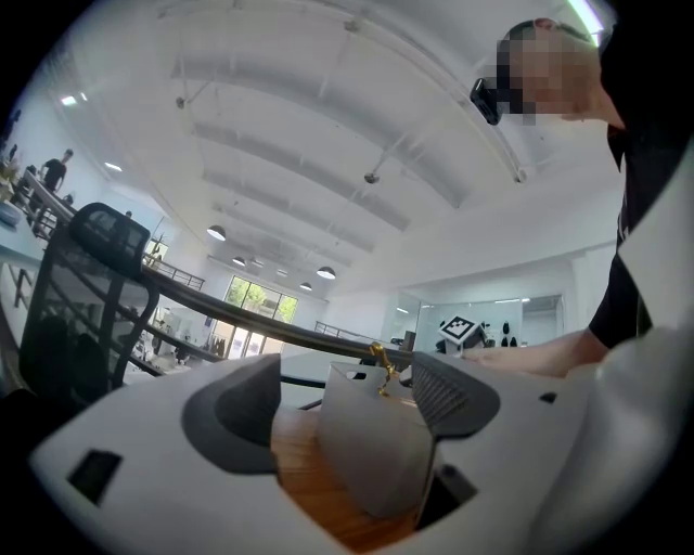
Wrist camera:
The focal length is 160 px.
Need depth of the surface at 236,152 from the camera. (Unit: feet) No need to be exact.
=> About 9 feet.
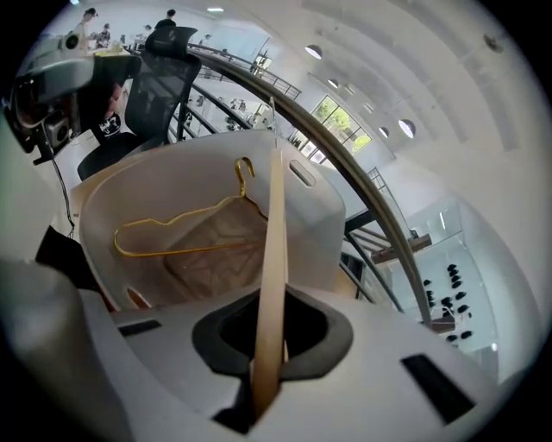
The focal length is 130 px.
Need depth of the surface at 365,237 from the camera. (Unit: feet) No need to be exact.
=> About 7 feet.
